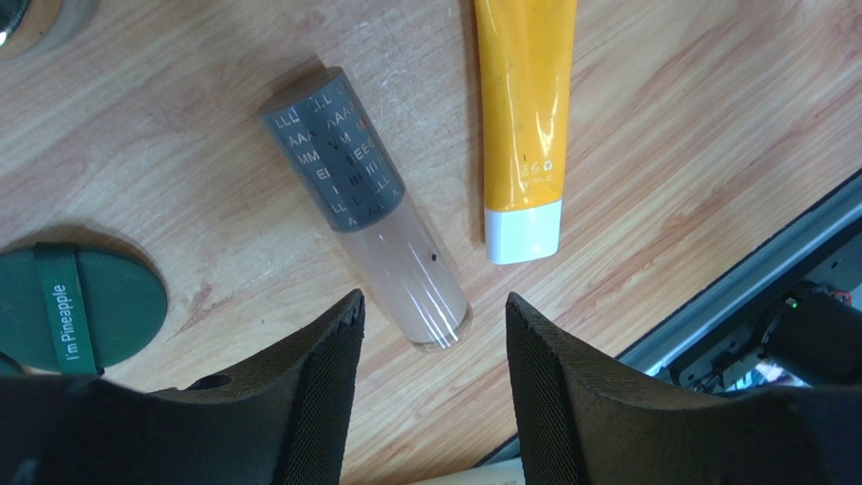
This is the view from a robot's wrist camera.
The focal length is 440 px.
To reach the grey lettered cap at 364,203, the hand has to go left.
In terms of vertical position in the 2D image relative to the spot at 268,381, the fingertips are further up.
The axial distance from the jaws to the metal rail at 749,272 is 10.5 centimeters.
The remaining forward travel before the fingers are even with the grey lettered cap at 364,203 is 2.1 centimeters.
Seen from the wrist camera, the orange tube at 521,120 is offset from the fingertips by 3.2 centimeters to the right.
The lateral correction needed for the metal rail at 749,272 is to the right.
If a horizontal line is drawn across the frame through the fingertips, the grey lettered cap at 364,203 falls above it.
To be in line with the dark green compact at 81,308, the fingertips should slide 11.7 centimeters to the left.
